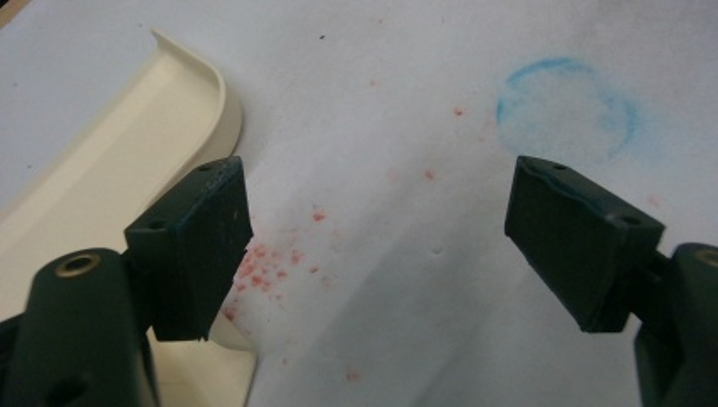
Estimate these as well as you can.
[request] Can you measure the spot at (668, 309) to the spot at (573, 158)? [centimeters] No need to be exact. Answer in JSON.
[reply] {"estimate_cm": 8}
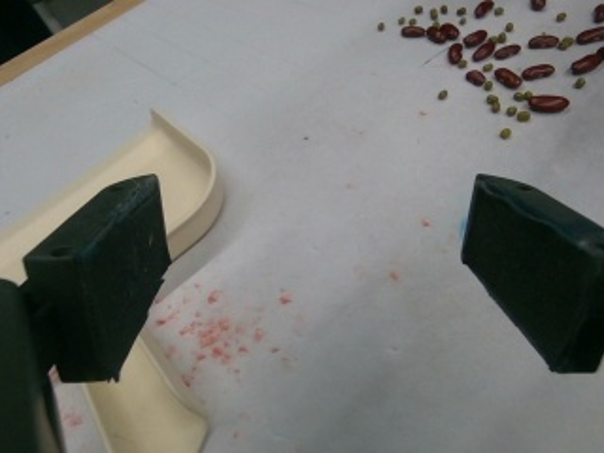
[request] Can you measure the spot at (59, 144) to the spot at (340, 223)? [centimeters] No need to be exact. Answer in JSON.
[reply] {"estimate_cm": 21}
